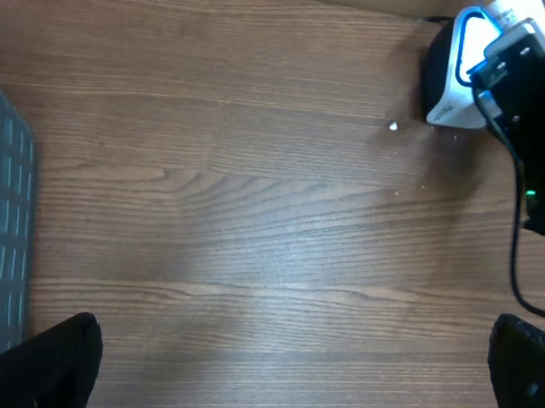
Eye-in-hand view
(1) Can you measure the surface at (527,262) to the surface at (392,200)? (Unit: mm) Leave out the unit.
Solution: 200
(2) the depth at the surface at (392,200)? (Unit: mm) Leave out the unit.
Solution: 449
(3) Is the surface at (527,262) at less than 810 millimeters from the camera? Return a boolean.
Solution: true
